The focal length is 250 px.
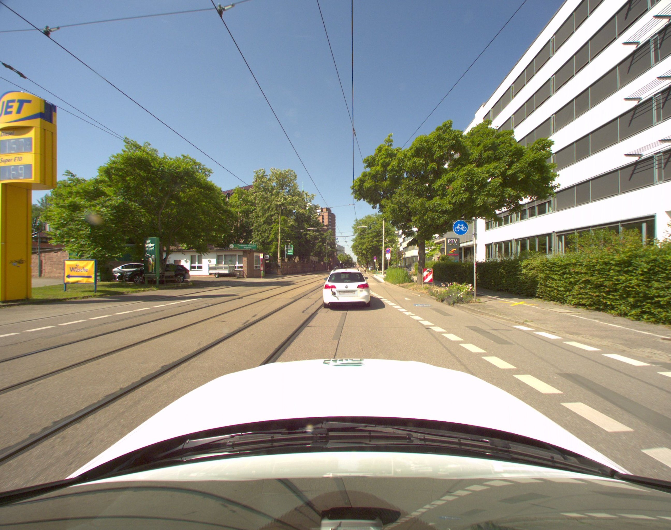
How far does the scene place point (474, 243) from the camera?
109 ft

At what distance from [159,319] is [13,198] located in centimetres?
889

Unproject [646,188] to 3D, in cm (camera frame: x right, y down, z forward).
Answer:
(1639, -396, 1345)

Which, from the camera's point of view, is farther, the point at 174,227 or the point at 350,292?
the point at 174,227

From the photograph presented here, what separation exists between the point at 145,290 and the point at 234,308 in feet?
31.9

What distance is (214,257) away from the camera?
3097cm

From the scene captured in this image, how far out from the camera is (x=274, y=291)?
15.7 m

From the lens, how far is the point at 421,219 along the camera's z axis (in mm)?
11278

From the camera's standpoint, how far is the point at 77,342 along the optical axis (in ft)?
17.7

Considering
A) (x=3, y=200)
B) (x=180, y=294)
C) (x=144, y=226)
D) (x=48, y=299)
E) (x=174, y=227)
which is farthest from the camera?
(x=174, y=227)

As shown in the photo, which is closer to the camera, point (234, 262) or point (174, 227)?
point (174, 227)

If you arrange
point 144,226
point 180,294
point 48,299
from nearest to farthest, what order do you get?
point 48,299 < point 180,294 < point 144,226

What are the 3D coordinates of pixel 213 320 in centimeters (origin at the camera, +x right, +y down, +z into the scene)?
(-366, 162, 726)

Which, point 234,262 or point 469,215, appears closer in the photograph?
point 469,215

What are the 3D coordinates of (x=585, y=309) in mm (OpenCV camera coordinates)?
(7813, 1442, 7998)

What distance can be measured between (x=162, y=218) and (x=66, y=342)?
19.1 meters

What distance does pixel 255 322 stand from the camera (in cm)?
703

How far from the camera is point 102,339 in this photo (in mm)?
5433

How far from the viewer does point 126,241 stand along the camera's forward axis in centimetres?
1575

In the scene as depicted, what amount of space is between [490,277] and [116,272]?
3062 cm

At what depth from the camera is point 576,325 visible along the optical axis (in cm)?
613

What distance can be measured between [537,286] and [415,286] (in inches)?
278

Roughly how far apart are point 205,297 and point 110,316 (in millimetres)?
4713
